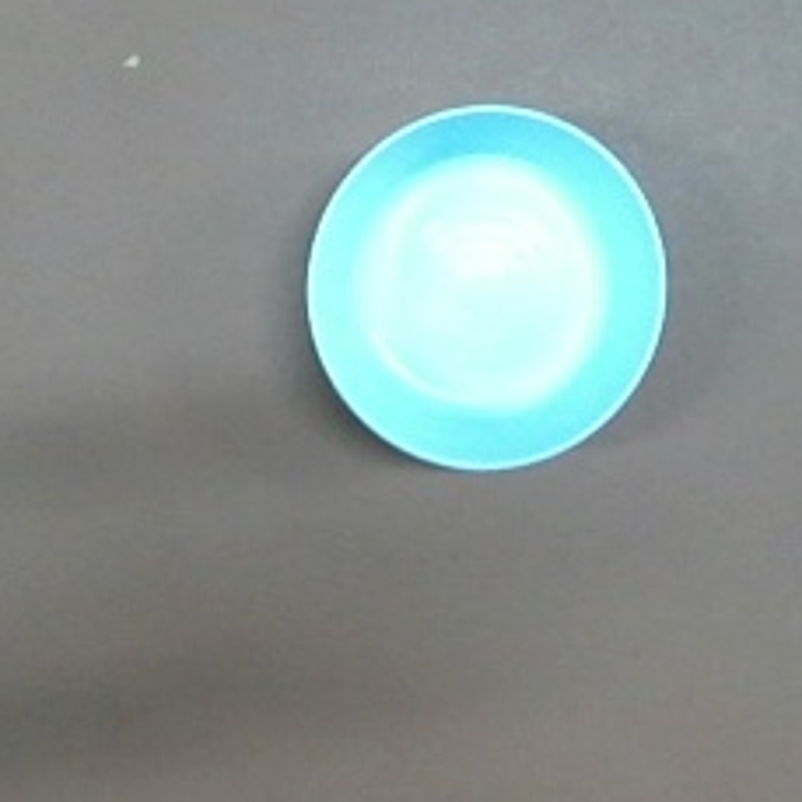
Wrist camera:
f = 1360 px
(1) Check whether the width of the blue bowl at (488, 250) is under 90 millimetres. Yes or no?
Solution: No
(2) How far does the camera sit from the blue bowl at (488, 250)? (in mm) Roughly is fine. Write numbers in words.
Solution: Four hundred eighty-eight millimetres
